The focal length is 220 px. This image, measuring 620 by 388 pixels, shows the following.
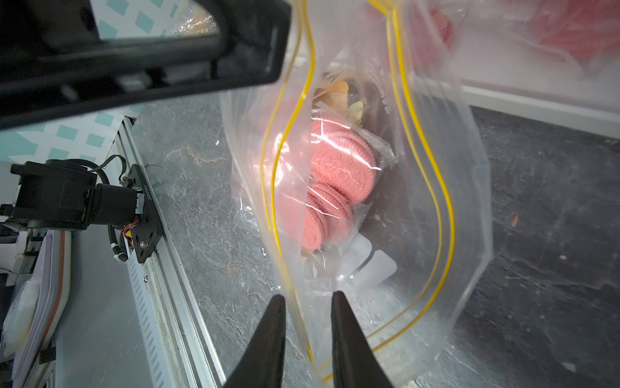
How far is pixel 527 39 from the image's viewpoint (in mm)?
130

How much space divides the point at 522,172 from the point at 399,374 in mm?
136

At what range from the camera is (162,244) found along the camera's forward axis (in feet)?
1.119

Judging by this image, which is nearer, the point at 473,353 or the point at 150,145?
the point at 473,353

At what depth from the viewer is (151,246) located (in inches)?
13.65

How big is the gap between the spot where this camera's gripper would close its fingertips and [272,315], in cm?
2.1

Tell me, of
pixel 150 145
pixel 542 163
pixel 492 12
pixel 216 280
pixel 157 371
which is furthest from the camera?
pixel 150 145

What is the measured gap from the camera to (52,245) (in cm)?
54.2

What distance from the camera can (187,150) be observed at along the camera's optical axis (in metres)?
0.351

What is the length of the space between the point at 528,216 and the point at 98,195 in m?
0.479

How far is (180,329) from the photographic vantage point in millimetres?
277

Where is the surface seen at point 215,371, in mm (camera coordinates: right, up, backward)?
(-94, -180, -229)

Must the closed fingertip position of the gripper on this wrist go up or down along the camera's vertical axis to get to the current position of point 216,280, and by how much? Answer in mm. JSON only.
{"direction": "down", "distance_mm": 50}

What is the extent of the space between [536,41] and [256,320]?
283 mm

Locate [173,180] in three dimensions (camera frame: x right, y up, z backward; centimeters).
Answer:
(-21.7, 1.1, -35.9)

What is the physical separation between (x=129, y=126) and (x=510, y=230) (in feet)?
2.361

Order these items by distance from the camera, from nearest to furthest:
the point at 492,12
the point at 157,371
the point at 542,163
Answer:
the point at 542,163 → the point at 492,12 → the point at 157,371

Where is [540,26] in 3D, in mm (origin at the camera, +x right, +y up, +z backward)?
(138, 87, -126)

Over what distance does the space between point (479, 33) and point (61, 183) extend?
47.1cm

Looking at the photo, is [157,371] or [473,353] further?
[157,371]

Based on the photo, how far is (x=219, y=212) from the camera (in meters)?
0.276

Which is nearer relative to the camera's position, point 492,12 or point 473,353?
point 473,353

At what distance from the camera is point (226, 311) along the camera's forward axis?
23.6 centimetres

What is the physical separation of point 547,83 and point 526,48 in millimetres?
25

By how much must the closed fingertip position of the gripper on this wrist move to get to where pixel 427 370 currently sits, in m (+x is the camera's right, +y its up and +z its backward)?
(0.074, -0.053, -0.036)

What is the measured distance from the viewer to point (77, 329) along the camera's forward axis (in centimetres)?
47.0

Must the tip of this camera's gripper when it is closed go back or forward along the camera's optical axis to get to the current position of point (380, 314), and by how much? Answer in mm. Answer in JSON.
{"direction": "forward", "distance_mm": 56}
